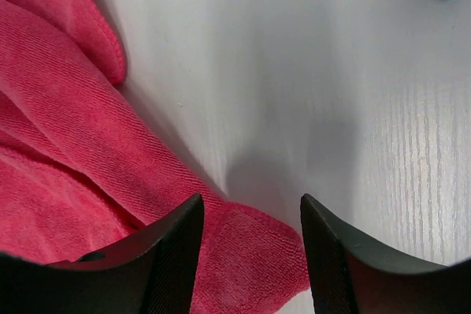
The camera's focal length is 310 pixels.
> From the wrist camera view, how far is the pink towel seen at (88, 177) from the fingertips?
93 mm.
